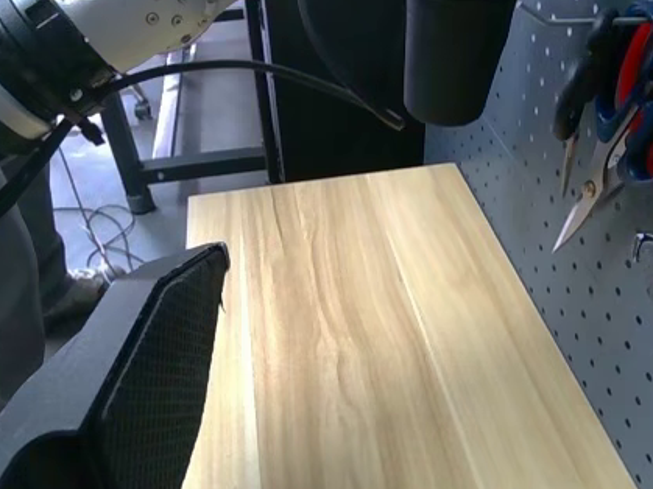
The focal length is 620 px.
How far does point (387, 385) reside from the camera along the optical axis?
458 millimetres

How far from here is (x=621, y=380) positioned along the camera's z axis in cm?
39.3

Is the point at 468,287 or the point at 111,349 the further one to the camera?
the point at 468,287

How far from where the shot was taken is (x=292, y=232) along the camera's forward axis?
610 mm

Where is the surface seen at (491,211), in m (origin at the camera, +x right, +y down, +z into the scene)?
(0.162, -0.033, 0.593)

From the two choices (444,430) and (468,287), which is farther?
(468,287)

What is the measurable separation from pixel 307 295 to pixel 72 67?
0.306 meters

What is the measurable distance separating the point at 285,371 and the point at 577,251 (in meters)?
0.234

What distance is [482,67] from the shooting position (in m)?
0.386

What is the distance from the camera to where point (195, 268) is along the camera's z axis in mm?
92

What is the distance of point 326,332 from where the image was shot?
50.3 cm

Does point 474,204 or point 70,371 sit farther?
point 474,204

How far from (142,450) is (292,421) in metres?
0.382

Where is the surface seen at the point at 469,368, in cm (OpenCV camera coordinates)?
(10.9, 9.3, 46.4)

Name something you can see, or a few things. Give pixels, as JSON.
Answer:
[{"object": "black cup", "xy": [458, 19]}]

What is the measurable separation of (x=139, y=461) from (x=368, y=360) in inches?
16.26

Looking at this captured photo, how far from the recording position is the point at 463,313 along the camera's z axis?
506 mm

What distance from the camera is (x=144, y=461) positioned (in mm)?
74
